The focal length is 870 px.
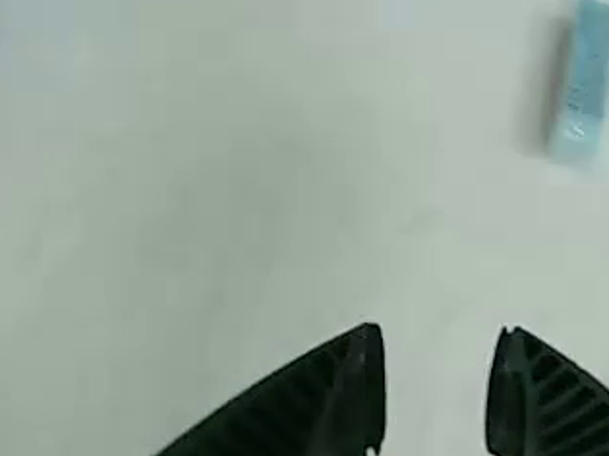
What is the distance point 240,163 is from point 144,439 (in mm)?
90

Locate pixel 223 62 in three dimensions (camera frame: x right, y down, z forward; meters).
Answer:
(-0.027, -0.056, 0.304)

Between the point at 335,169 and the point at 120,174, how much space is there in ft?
0.223

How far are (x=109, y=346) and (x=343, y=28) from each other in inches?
5.23

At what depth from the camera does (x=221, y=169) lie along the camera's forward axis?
0.951ft

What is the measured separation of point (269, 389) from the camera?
4.69 inches

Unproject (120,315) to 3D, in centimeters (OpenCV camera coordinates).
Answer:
(-5.4, 2.6, 27.3)

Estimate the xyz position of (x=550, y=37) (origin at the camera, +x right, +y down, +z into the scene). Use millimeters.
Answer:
(88, -69, 305)

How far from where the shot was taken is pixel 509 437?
0.118m

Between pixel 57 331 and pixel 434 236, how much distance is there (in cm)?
11.7

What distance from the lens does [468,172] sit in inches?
11.29

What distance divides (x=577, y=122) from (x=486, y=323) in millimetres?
80

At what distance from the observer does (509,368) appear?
12.1 cm

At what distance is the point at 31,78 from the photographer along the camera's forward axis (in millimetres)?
303

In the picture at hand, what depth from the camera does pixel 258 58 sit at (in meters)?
0.304

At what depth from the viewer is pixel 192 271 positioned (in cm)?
27.8

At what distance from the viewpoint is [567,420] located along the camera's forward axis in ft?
0.351

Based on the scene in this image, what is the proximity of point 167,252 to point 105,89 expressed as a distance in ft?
0.202
